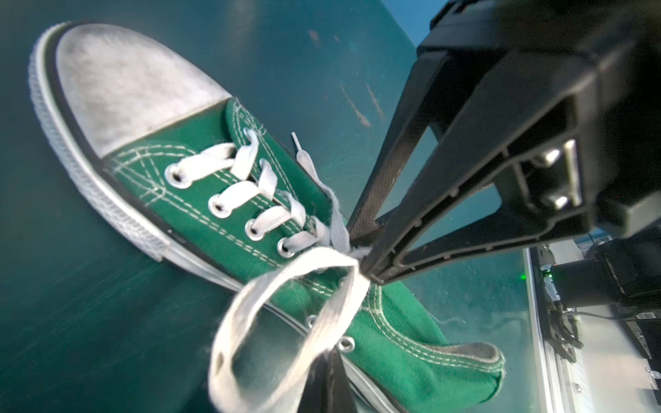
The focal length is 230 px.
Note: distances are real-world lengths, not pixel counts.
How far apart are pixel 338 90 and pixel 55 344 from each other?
0.26 metres

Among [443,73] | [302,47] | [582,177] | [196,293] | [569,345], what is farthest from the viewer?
[569,345]

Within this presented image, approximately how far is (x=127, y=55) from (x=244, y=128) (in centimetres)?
5.0

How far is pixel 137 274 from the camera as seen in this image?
0.340ft

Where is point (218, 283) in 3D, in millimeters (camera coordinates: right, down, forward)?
(-50, 27, 109)

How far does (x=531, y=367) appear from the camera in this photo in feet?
0.88

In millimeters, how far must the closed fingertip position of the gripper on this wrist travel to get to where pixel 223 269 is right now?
54

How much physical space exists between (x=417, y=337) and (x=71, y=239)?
0.574 feet

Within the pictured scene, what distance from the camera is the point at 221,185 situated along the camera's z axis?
0.332ft

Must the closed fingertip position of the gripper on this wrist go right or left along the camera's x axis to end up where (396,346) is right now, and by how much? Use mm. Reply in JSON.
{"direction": "right", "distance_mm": 37}

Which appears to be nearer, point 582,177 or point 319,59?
point 582,177

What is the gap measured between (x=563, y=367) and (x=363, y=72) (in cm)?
45.3

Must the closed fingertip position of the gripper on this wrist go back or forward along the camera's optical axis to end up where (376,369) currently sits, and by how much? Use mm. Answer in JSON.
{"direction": "forward", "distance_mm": 21}

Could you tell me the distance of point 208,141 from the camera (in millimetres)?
103

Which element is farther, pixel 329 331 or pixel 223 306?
pixel 223 306

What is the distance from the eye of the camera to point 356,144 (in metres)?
0.23

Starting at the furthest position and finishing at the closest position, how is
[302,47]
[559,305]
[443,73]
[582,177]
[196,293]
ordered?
1. [559,305]
2. [302,47]
3. [196,293]
4. [443,73]
5. [582,177]

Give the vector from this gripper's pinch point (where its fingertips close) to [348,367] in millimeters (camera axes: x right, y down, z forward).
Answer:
(12, 18, 23)

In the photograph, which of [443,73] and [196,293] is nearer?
[443,73]

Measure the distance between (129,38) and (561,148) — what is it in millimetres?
162

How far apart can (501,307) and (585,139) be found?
0.28m

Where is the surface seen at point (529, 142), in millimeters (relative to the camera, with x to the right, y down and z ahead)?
(58, -21, 65)

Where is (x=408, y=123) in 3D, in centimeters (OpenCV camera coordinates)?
(3.4, -3.8, 9.5)

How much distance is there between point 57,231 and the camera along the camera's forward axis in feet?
0.31

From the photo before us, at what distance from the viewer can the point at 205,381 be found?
104 mm

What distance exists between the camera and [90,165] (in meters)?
0.08

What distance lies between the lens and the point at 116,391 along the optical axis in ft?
0.29
